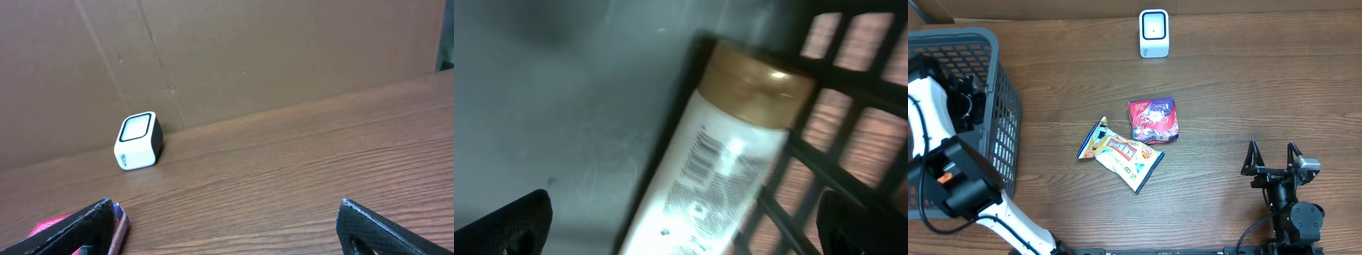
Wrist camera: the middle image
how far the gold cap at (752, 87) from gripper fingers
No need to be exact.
6 centimetres.
